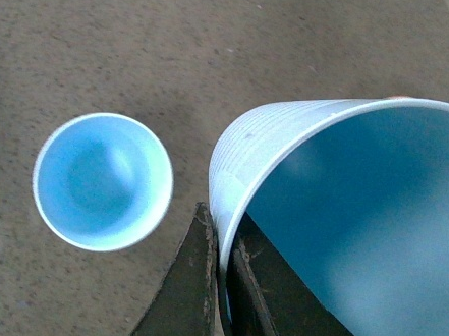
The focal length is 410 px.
[INFO] the cup at column 104, row 172 aperture needed (centimeters): 7
